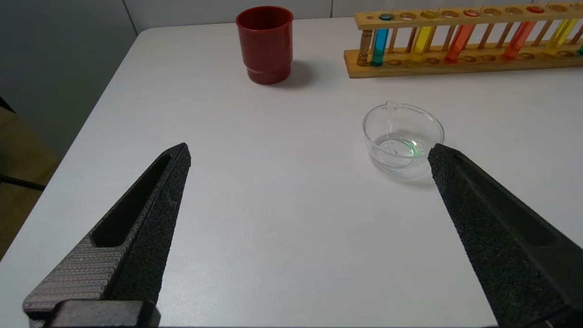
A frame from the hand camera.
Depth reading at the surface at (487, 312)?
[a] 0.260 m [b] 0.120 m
a
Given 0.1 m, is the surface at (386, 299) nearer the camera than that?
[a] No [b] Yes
a
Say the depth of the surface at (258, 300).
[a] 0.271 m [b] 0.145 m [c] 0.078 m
a
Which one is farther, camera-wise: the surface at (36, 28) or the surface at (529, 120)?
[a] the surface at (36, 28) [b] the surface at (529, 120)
a
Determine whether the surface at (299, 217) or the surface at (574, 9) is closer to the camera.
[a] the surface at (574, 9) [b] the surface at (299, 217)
b
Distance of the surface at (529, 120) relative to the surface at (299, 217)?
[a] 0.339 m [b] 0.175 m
a
